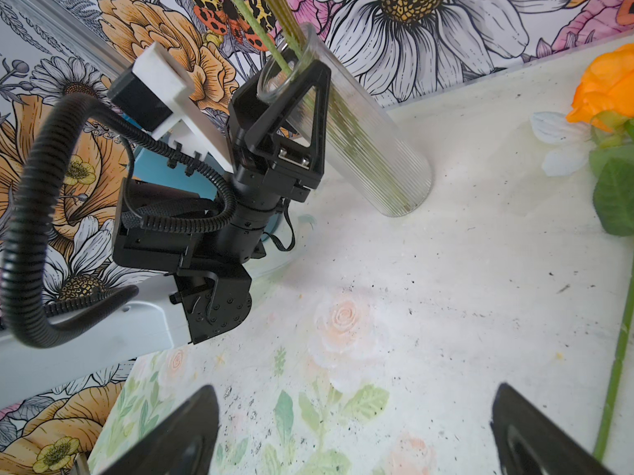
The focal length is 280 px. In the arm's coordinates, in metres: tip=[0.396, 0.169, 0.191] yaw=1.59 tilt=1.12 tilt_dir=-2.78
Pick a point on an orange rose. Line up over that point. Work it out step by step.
Orange rose: at (621, 83)
Spot straight below the gripper: (485, 412)
Offset right in the picture ≈ 0.164 m
Offset up in the picture ≈ 0.213 m
Picture right, in the arm's axes = (cos(yaw), sin(yaw)) = (cos(1.59), sin(1.59)) = (-0.019, 1.000)
Picture up, in the arm's axes = (-sin(yaw), cos(yaw)) = (-1.000, -0.019)
Move = offset right × picture right + offset up × picture up = 0.164 × (-0.019, 1.000) + 0.213 × (-1.000, -0.019) = (-0.216, 0.160) m
Goal = tip + move = (0.396, 0.169) + (-0.216, 0.160) = (0.180, 0.329) m
Length of the move = √((-0.216)² + 0.160²) = 0.269 m
Already lined up (within 0.02 m)? 0.269 ≥ 0.02, so no
